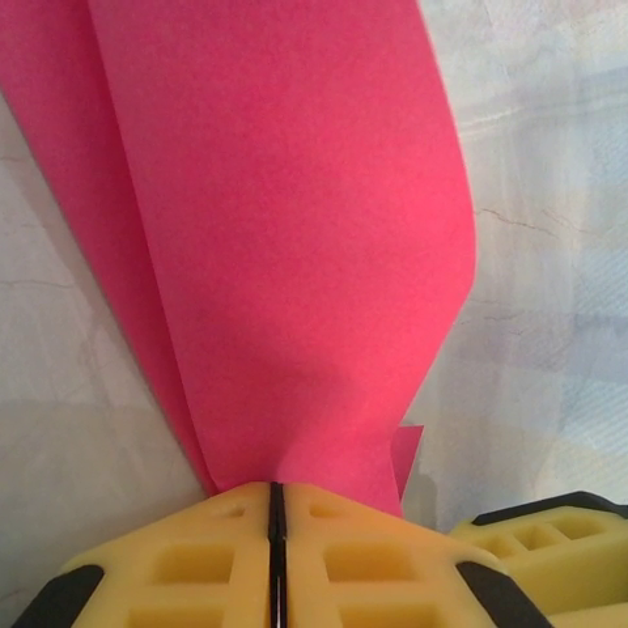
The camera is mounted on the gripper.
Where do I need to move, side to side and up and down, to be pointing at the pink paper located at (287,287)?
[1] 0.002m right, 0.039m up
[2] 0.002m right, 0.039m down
1
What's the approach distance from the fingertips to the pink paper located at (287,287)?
0.010m
